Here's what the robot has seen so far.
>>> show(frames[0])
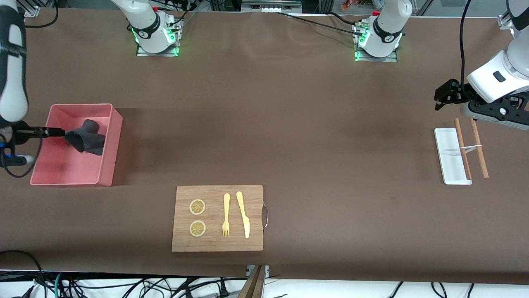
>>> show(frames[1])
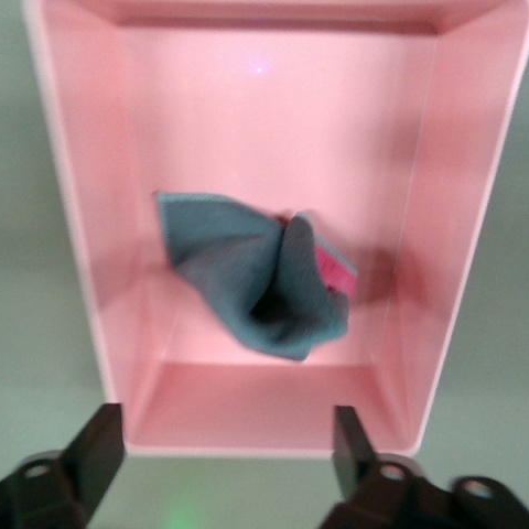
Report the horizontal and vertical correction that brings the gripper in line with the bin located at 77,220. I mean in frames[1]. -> 9.8 cm to the left, 7.6 cm up
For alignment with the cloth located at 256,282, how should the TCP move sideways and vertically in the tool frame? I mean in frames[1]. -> 0.9 cm to the right, 2.9 cm up
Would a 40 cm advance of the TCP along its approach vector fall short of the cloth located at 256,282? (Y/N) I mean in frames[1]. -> N
